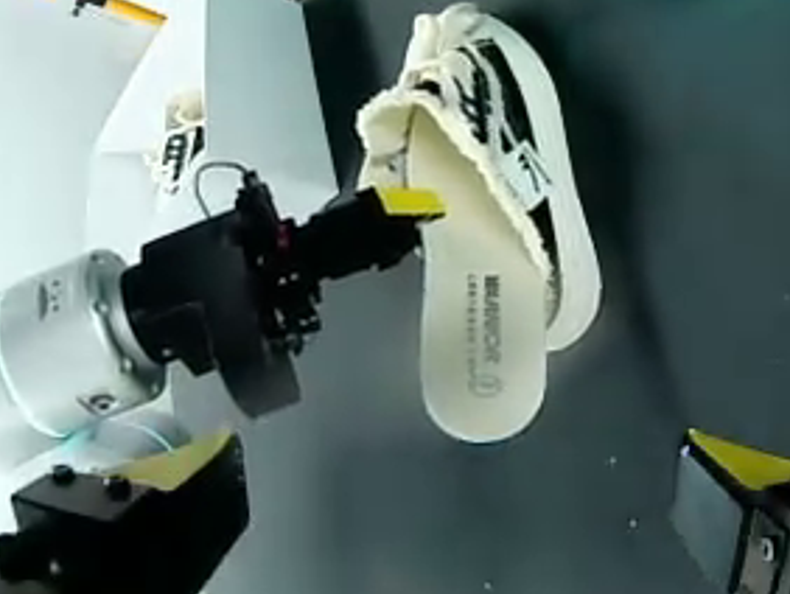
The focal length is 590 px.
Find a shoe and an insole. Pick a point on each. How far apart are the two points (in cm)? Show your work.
Shoe: pixel (469, 124), depth: about 33.1 cm
Insole: pixel (480, 278), depth: about 32.8 cm
Gap across the image: about 8.7 cm
Depth gap = 33.1 - 32.8 = 0.3 cm
Distance = sqrt(gap across the image^2 + depth gap^2) = sqrt(8.7^2 + 0.3^2) = 8.7 cm
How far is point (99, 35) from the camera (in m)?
1.65
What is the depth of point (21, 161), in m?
1.35
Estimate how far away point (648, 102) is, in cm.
35.4
